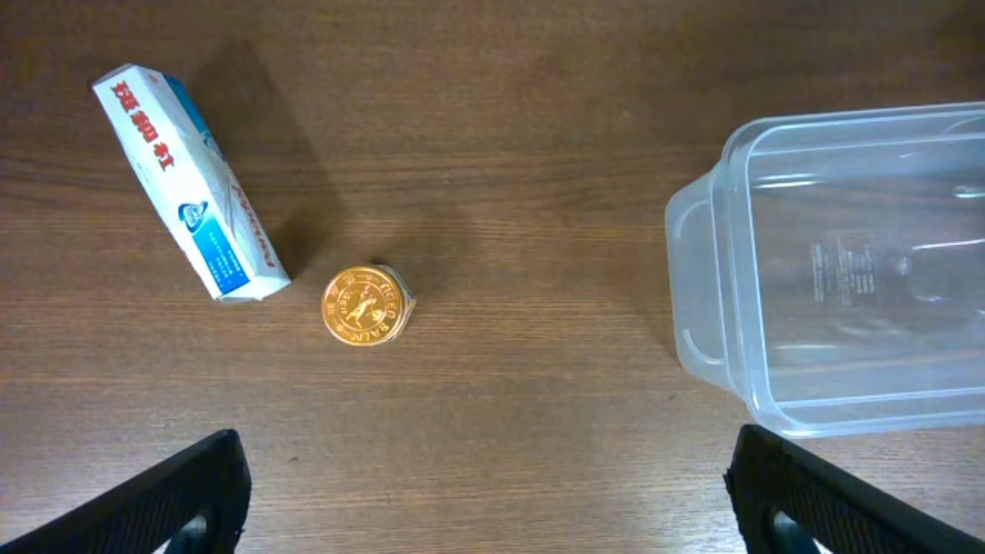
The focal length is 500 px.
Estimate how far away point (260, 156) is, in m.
0.29
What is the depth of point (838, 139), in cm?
21.4
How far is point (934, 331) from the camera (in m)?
0.31
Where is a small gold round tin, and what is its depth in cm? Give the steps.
Pixel: (367, 299)
Endpoints: (368, 265), (368, 345)
Size in the image = 345 - 265 = 80 px
Actual size ≈ 3.8 cm
Distance from the camera = focal length * actual size / size in the image = 500 * 3.8 / 80 = 23.8 cm
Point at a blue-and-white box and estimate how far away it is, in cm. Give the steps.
Pixel: (176, 159)
Endpoints: (125, 66), (254, 299)
Size in the image = sqrt((254 - 125)^2 + (299 - 66)^2) = 266 px
Actual size ≈ 12.6 cm
Distance from the camera = focal length * actual size / size in the image = 500 * 12.6 / 266 = 23.7 cm
